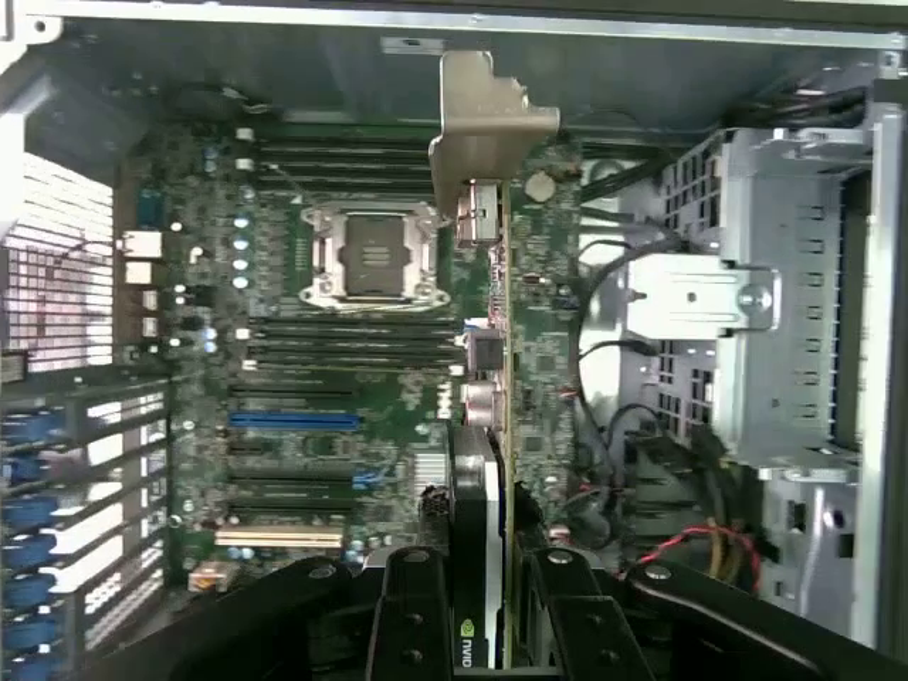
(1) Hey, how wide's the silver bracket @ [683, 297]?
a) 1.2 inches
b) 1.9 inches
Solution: b) 1.9 inches
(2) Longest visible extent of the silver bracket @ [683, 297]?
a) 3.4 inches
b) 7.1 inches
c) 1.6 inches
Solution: a) 3.4 inches
